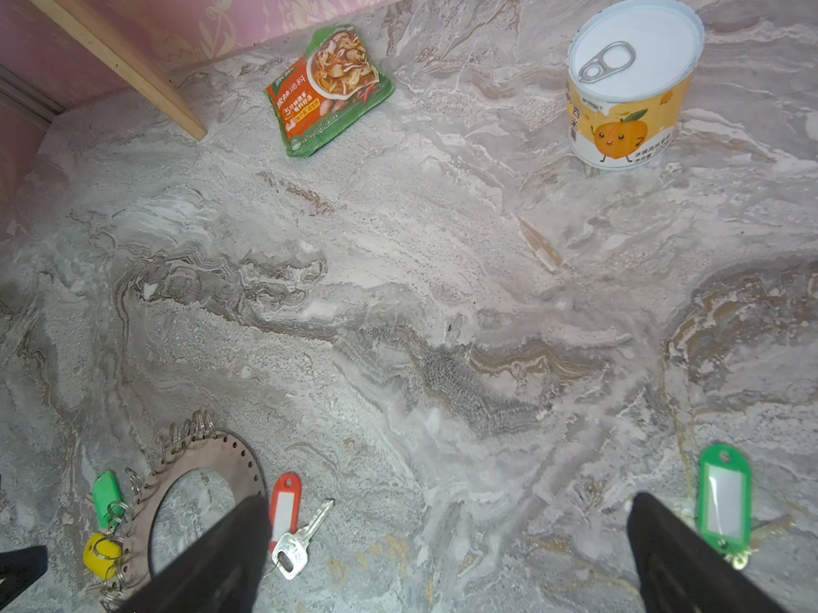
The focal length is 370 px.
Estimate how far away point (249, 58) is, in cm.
47.6
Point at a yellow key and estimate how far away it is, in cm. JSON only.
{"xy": [101, 546], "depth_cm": 30.6}
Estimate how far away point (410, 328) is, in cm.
28.0
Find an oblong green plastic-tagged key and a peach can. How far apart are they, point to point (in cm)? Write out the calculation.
Oblong green plastic-tagged key: at (723, 514), depth: about 18.7 cm
Peach can: at (636, 48), depth: about 22.2 cm
Offset across the image: about 24.7 cm
Depth offset = 22.2 - 18.7 = 3.5 cm
Total distance = sqrt(offset across the image^2 + depth offset^2) = sqrt(24.7^2 + 3.5^2) = 24.9 cm
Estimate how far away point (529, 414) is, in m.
0.234
